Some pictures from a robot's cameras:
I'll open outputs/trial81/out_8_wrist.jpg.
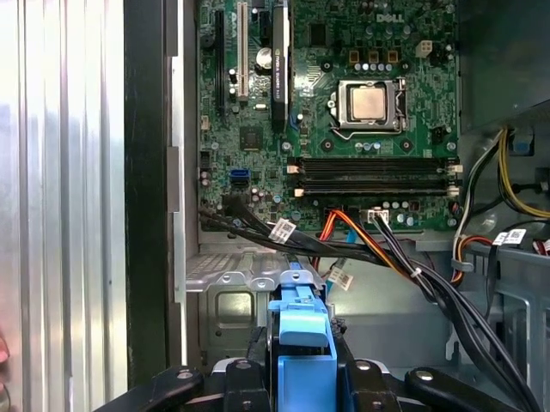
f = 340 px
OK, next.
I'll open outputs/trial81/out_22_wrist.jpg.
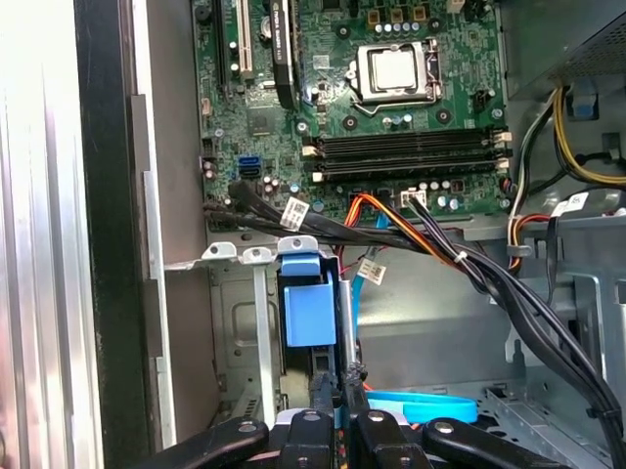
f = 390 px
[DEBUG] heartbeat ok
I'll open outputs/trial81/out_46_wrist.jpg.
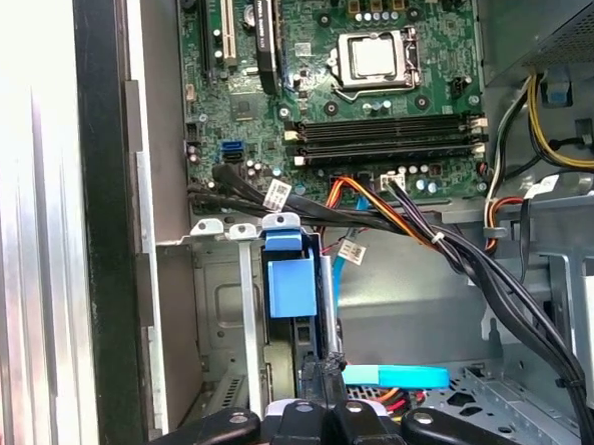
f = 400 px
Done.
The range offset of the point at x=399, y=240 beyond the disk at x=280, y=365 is 6 inches.
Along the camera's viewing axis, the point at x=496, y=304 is 9 inches out.
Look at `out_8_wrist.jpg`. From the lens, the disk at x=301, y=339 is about 5 inches away.
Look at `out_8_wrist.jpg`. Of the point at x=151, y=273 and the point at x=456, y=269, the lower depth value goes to the point at x=151, y=273.
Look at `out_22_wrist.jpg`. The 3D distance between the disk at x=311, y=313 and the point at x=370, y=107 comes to 8 inches.
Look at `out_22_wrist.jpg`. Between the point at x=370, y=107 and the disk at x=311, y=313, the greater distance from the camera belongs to the point at x=370, y=107.
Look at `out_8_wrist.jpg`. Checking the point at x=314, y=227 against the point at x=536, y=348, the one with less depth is the point at x=536, y=348.
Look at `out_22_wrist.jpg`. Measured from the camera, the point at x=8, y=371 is 13 inches away.
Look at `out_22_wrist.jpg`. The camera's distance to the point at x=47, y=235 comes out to 13 inches.
